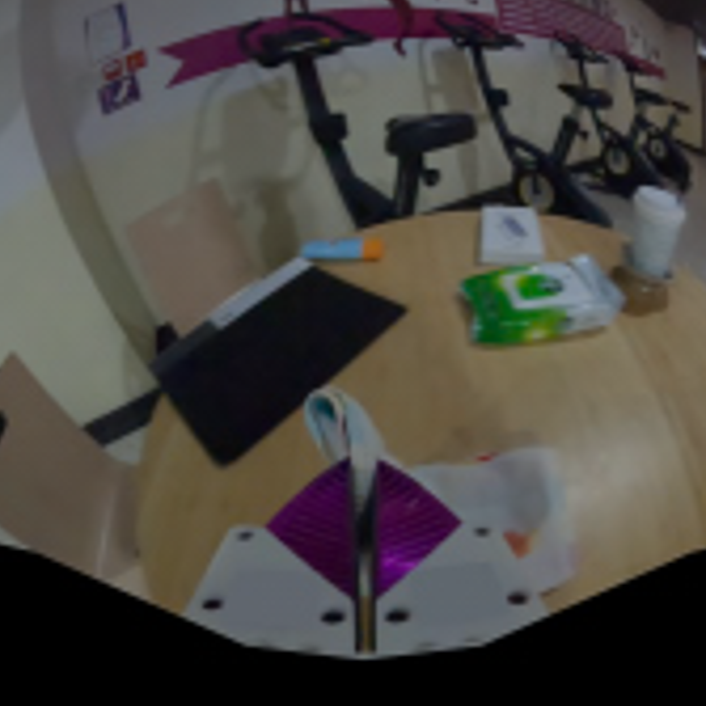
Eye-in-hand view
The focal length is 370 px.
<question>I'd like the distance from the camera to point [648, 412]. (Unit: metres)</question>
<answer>About 0.311 metres</answer>
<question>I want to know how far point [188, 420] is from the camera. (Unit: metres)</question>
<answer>About 0.428 metres</answer>
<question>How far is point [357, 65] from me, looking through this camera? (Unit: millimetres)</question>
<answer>About 1549 millimetres</answer>
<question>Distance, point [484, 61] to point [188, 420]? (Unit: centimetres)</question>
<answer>About 225.9 centimetres</answer>
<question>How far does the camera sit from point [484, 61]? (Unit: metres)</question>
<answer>About 1.514 metres</answer>
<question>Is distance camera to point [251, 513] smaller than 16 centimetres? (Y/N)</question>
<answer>N</answer>
